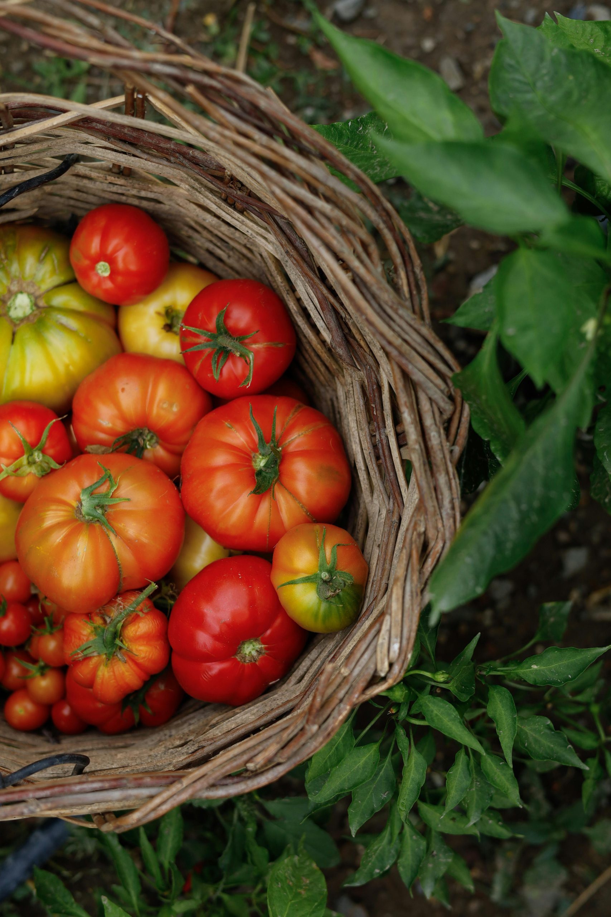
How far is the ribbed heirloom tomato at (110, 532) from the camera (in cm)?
74.5
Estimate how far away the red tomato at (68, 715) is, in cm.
80.7
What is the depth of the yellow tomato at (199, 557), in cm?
80.0
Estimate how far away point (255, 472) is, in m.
0.757
